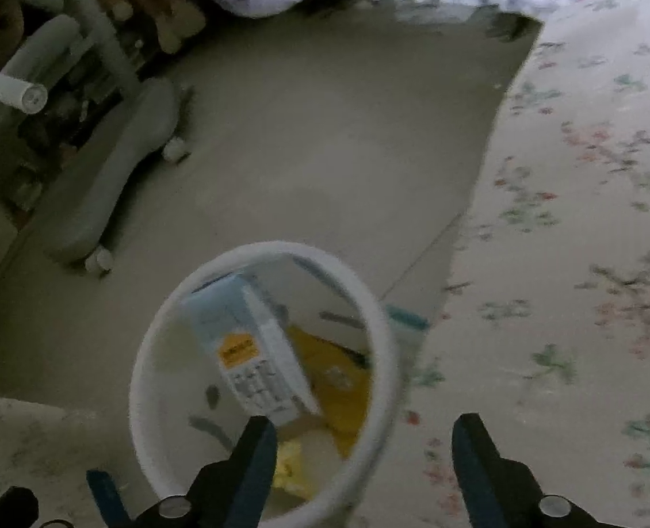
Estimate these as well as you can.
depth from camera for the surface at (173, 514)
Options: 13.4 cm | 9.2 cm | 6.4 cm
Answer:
6.4 cm
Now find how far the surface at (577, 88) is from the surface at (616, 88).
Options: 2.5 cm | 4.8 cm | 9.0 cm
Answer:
2.5 cm
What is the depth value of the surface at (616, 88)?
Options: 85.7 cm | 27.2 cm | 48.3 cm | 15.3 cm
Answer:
15.3 cm
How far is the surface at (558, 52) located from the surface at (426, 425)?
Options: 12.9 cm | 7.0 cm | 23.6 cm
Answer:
23.6 cm
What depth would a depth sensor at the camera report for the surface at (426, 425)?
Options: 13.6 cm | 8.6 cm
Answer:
13.6 cm
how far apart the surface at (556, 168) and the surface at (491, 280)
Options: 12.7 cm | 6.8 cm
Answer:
6.8 cm
